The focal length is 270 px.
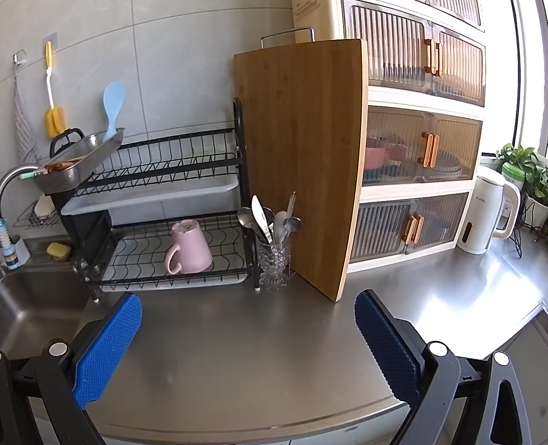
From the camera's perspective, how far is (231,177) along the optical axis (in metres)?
0.482

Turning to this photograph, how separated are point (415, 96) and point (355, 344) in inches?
19.30

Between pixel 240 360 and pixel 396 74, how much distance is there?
0.597 m

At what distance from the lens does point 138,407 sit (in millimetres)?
321

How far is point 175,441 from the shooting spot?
0.921ft

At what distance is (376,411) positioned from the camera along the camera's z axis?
1.070 ft

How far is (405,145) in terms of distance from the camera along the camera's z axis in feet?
1.592

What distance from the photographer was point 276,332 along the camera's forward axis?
482mm

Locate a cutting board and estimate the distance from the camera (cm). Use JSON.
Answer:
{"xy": [306, 162], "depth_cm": 47.2}

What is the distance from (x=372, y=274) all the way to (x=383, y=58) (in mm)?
481

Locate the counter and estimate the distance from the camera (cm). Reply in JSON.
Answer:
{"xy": [246, 350], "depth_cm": 44.6}

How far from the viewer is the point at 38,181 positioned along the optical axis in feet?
1.009

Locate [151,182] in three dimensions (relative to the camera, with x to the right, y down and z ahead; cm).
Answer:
(-23.8, -8.0, 47.6)

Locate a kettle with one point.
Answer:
[487, 209]

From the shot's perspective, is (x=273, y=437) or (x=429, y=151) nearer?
(x=273, y=437)

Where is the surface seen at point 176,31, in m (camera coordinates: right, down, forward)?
(-0.219, -0.459, 0.478)

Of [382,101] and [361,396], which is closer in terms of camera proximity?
[361,396]

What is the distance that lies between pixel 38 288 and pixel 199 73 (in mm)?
896

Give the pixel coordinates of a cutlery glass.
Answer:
[271, 257]

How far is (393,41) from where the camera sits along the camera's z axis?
1.198 feet

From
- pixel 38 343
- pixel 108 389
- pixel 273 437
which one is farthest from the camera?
pixel 38 343
